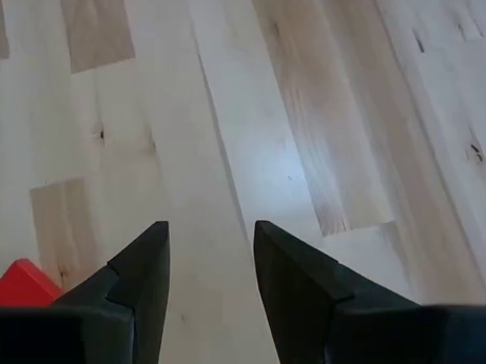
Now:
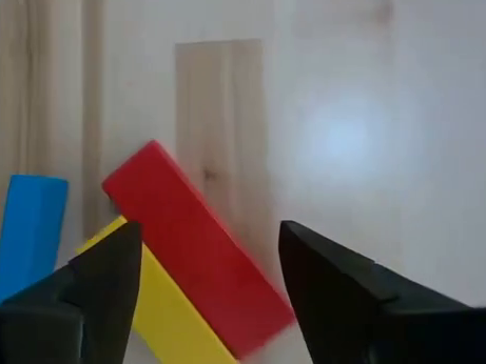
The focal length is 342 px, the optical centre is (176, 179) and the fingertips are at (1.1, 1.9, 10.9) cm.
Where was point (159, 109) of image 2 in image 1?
[25, 235]
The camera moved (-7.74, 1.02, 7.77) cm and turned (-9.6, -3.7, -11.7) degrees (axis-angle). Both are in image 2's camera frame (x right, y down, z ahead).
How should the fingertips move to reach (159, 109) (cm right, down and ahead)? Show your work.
Match in image 1: (25, 235)
Lens distortion: small
Corrected for the turn = (25, 235) rotated by (9.6, 3.7, 11.7) degrees = (49, 148)
Shift in x = 49 − 159 = -110 px
Pixels from centre = 49 − 176 = -127 px
Depth = (focal length × move right − pixels from centre × move ahead) / shift = (342 × (-7.74) − (-127) × 7.77) / (-110) = (-2647.08 − (-986.79)) / (-110) = -1660.29 / (-110) = 15.1 cm
Right of the camera = (x − centre x) × depth / focal length = (159 − 176) × 15.1 / 342 = -0.8 cm
Down from the camera = (y − centre y) × depth / focal length = (109 − 179) × 15.1 / 342 = -3.1 cm
Offset = (right, down, depth) − fingertips = (-0.8, -3.1, 15.1) − (1.1, 1.9, 10.9) = (-1.9, -5.0, 4.2) cm
If I closed now, would that point be between the fingertips? no
